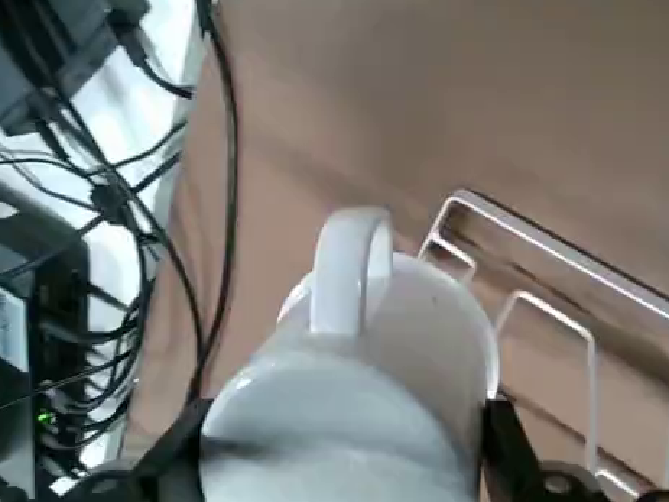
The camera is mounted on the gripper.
> Give the depth of the surface at column 98, row 97 relative to the camera. (Unit: cm)
39.9
> dist the surface at column 98, row 97 to the surface at column 195, row 47? (Unit: cm)
9.7
> Can you estimate how far the surface at column 104, row 397 is from the surface at column 124, row 13? (Unit: cm)
30.6
> For the surface at column 104, row 397 and the surface at column 163, row 226, whose distance to the camera is larger?
surface at column 104, row 397
> Camera-to-surface at column 665, row 449 range? (Unit: cm)
27.9
> i need the depth for the surface at column 195, row 47
(Unit: cm)
34.5
> Give the depth of the surface at column 124, row 13 relative to the camera. (Unit: cm)
33.6
